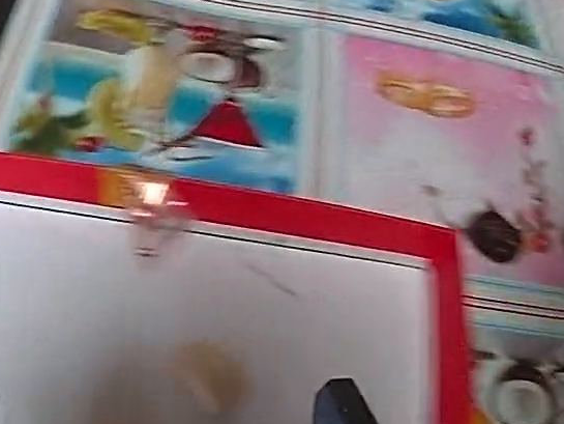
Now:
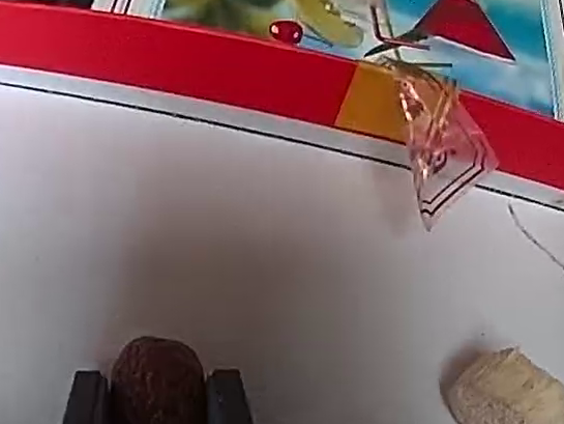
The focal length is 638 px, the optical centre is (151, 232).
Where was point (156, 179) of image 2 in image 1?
out of view
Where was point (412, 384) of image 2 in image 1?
[149, 365]
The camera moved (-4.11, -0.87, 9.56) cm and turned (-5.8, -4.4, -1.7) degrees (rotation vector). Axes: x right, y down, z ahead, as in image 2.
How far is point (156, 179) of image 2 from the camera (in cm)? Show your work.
Same point in image 1: out of view, so can't triangulate
Depth by eye ≈ 14.6 cm
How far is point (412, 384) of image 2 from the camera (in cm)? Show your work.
Same point in image 1: (149, 365)
Lens distortion: too large to triangulate
Depth by eye ≈ 12.7 cm
